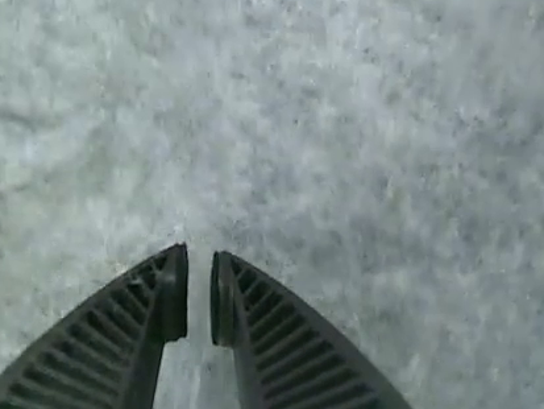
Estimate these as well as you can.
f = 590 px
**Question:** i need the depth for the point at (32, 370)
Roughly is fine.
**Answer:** 95 mm

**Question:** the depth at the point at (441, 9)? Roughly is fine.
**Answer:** 181 mm

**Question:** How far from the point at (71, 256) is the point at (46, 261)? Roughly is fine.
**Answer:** 7 mm

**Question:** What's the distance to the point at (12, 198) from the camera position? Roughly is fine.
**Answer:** 158 mm

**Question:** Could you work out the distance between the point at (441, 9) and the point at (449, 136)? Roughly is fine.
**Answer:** 39 mm

